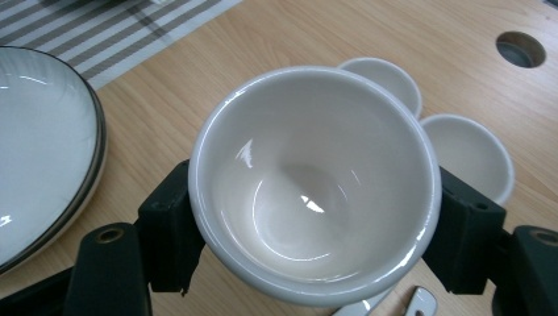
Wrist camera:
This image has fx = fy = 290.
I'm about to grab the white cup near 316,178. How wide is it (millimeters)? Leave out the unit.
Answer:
61
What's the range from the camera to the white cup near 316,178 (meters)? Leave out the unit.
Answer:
0.097
